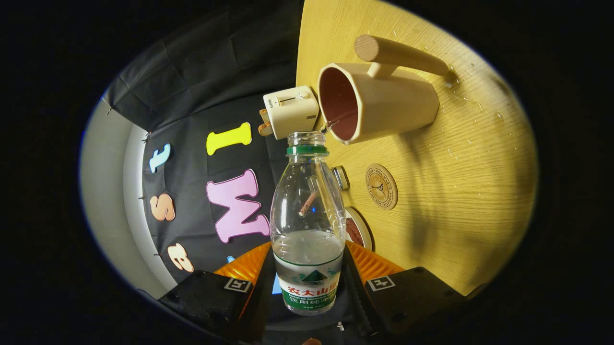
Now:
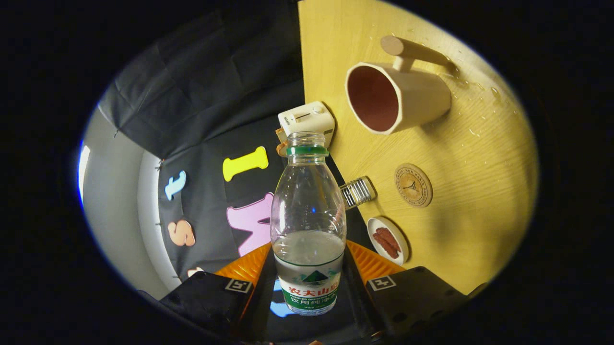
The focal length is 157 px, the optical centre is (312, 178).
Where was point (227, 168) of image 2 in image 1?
[210, 142]
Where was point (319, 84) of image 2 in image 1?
[311, 69]
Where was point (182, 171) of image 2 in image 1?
[167, 144]
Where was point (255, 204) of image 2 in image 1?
[235, 179]
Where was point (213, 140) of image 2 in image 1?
[200, 113]
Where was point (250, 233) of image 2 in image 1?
[227, 208]
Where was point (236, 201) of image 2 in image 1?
[216, 175]
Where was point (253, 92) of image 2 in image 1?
[246, 69]
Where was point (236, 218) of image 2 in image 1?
[215, 193]
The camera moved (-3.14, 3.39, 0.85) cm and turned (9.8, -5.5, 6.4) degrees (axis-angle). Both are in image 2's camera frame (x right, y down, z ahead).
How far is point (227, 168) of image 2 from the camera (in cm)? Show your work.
In image 1: (210, 142)
Lens distortion: too large to triangulate
Depth by eye ≈ 83.7 cm
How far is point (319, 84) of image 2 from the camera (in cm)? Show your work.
In image 1: (311, 69)
Lens distortion: too large to triangulate
Depth by eye ≈ 46.2 cm
